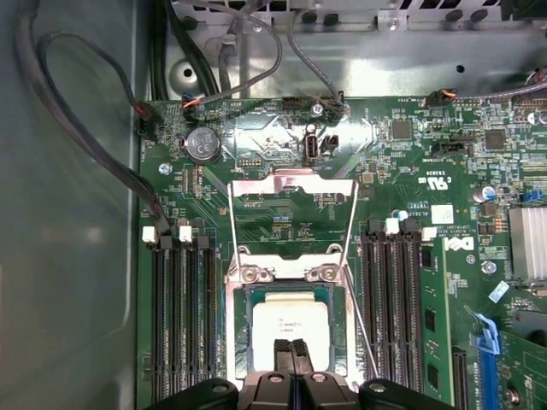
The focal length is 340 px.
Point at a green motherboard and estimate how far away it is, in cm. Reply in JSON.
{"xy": [436, 177], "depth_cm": 20.8}
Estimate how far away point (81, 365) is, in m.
0.149
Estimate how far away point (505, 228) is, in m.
0.205
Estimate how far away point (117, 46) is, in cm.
18.8
